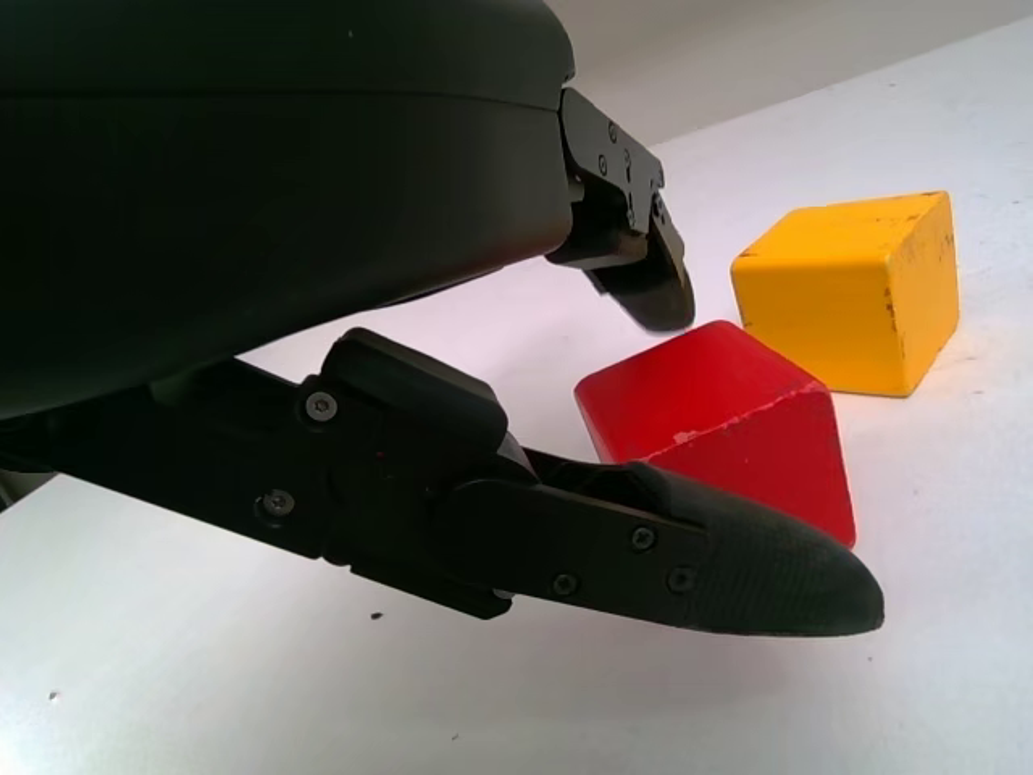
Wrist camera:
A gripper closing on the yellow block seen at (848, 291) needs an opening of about 7 centimeters.
